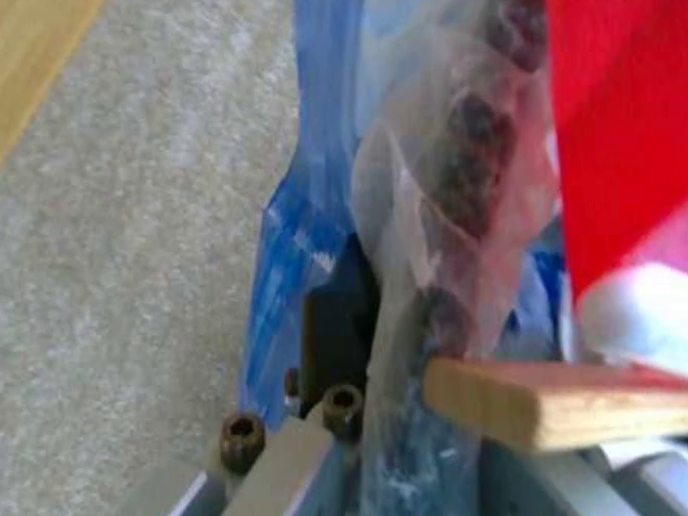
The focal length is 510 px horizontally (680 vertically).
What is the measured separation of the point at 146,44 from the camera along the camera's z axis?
44.3 centimetres

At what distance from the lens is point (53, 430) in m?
0.372

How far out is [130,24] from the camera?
445 mm

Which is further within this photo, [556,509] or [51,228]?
[51,228]

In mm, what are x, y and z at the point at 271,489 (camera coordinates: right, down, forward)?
(-12, 29, 82)

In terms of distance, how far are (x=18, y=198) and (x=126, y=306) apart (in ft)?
0.377

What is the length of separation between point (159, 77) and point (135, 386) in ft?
0.659

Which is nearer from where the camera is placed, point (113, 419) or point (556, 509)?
point (556, 509)

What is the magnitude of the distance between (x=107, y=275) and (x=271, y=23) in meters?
0.219

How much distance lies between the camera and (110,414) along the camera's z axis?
37.9 cm

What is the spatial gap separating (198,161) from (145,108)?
0.194 ft

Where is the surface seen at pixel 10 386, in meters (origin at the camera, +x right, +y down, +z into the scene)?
(-0.258, 0.075, 0.374)

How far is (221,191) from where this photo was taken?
42.5 centimetres

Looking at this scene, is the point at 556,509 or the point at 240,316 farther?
the point at 240,316

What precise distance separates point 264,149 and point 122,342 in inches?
6.61

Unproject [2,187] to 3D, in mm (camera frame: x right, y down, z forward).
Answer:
(-282, -44, 403)

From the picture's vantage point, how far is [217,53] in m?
0.450

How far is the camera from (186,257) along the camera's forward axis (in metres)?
0.411

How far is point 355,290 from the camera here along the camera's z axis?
12.6 centimetres

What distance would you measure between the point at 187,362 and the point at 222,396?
0.034 m

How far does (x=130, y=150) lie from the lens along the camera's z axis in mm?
423
